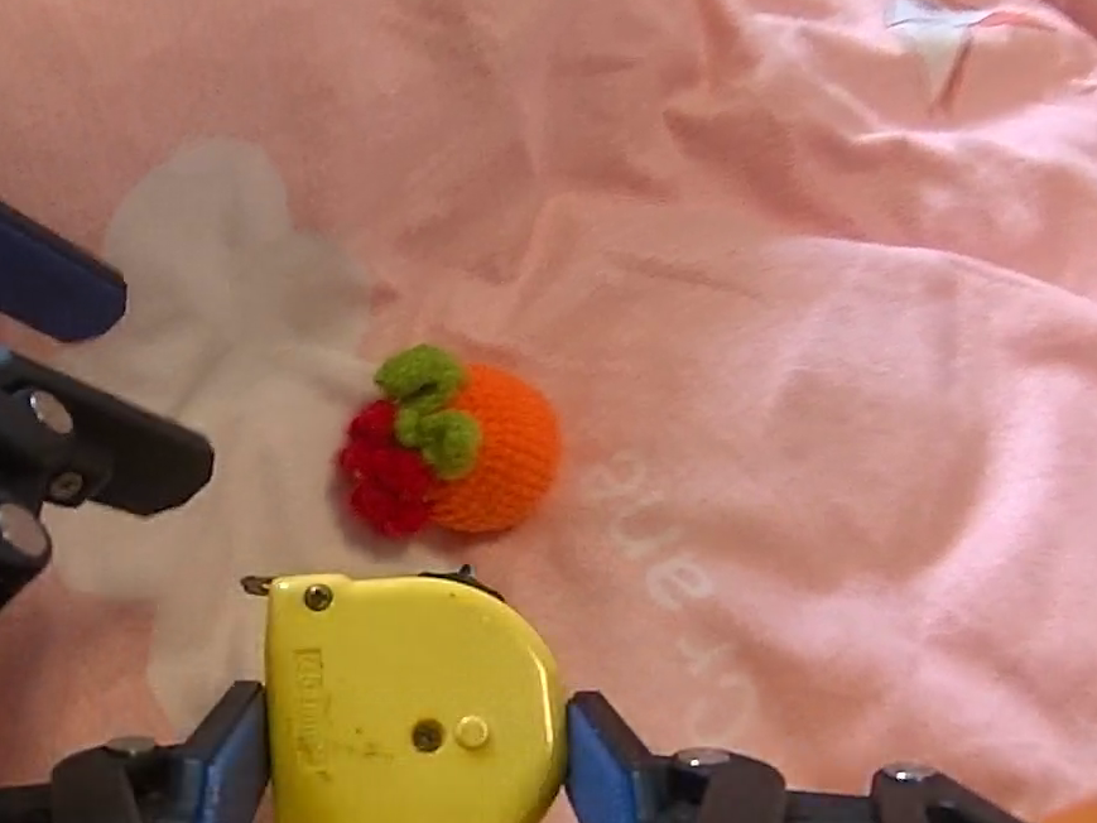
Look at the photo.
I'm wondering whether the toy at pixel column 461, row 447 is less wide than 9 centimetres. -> yep
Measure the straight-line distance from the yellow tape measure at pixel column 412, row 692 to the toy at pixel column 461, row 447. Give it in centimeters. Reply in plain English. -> approx 8.4 centimetres
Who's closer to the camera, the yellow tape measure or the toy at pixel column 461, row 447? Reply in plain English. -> The yellow tape measure is the nearer one.
